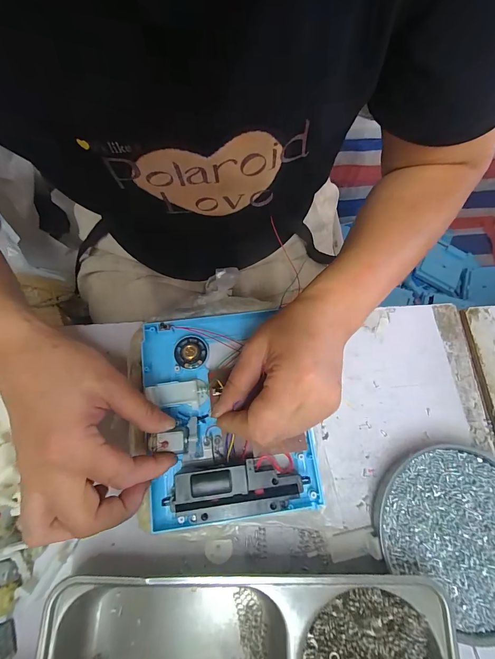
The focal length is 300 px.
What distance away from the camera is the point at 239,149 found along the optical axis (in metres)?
0.195

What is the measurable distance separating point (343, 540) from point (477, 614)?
0.106m

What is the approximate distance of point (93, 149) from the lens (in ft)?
0.596

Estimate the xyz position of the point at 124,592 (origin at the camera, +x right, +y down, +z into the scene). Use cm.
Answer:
(-9.8, 21.0, 24.2)

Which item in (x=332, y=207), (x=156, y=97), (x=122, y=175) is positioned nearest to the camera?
(x=156, y=97)

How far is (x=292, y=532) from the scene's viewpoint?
262 mm

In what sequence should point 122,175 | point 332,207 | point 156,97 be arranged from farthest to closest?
point 332,207, point 122,175, point 156,97

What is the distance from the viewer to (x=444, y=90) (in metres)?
0.212

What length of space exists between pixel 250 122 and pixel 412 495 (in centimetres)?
31.8

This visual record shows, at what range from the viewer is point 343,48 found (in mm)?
169

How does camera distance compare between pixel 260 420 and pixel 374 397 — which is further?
pixel 374 397

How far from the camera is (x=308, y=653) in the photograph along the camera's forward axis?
0.212 meters

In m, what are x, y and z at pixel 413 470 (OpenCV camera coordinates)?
(0.149, 0.127, 0.273)

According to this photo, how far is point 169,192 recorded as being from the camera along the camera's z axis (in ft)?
0.741

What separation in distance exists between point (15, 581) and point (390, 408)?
1.141 ft

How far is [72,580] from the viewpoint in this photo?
0.702 feet

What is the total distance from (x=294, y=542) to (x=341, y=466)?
0.076 m

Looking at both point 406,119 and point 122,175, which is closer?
point 122,175

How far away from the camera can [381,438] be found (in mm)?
288

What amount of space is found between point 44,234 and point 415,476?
55.1cm

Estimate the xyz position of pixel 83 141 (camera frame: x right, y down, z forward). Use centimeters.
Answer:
(-9.7, -11.1, 17.8)

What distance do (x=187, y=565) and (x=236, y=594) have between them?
0.046 m

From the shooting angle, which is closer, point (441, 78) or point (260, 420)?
point (260, 420)
